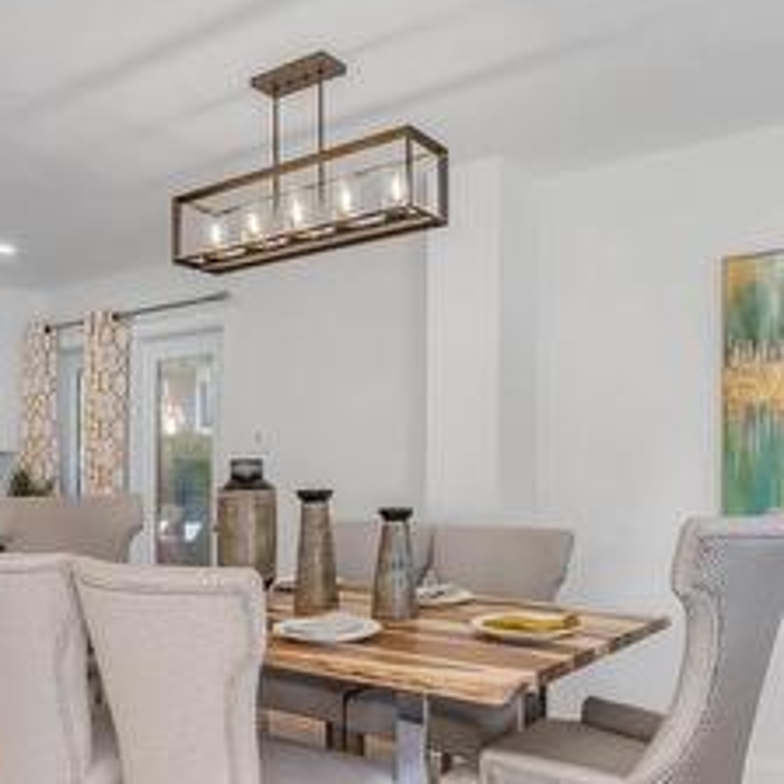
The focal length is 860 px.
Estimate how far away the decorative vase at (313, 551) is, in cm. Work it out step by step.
Endpoints: (319, 487), (316, 615)
Physical size: about 36.9 cm
Size in pixels = sqrt((319 - 316)^2 + (615 - 487)^2) = 128 px
Depth = focal length * physical size / size in pixels = 860 * 36.9 / 128 = 247.9 cm
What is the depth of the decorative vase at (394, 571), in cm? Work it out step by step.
Endpoints: (398, 506), (392, 622)
Physical size: about 31.9 cm
Size in pixels = sqrt((398 - 392)^2 + (622 - 506)^2) = 116 px
Depth = focal length * physical size / size in pixels = 860 * 31.9 / 116 = 236.5 cm
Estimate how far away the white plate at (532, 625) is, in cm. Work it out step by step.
Endpoints: (470, 625), (580, 628)
Physical size: about 27.2 cm
Size in pixels = sqrt((580 - 470)^2 + (628 - 625)^2) = 110 px
Depth = focal length * physical size / size in pixels = 860 * 27.2 / 110 = 212.7 cm
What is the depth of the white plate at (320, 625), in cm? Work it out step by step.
Endpoints: (272, 634), (381, 624)
Physical size: about 27.5 cm
Size in pixels = sqrt((381 - 272)^2 + (634 - 624)^2) = 109 px
Depth = focal length * physical size / size in pixels = 860 * 27.5 / 109 = 217.0 cm
